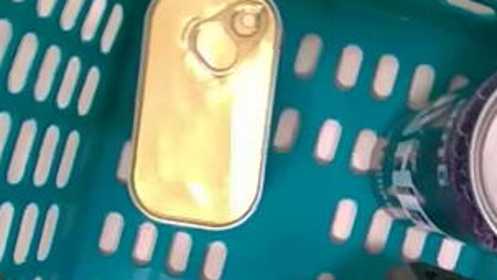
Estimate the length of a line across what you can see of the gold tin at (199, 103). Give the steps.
Actual size ≈ 5.4 cm
Opposite edges: (139, 96), (269, 111)
Apparent size = √((269 − 139)² + (111 − 96)²) = 131 px
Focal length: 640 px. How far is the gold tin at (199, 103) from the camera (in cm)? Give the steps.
Depth = focal length × actual size ÷ apparent size = 640 × 5.4 ÷ 131 = 26.4 cm
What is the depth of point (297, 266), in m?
0.317
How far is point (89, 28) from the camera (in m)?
0.273
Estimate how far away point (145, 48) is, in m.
0.264
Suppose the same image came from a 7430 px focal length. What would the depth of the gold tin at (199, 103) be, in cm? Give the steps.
Depth = focal length × actual size ÷ apparent size = 7430 × 5.4 ÷ 131 = 306.3 cm
